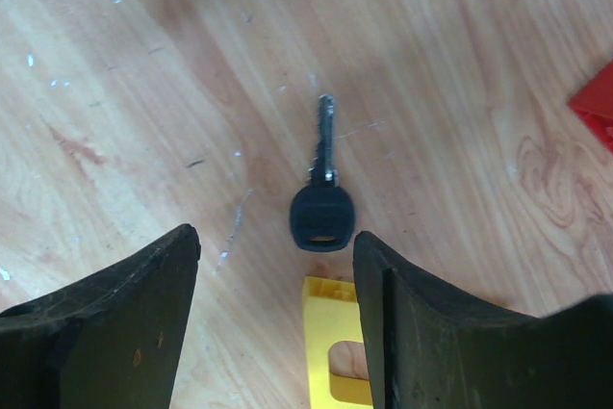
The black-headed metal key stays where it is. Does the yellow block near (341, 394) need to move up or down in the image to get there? up
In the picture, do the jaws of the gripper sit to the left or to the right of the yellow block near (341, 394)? left
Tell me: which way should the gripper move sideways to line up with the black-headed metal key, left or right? right
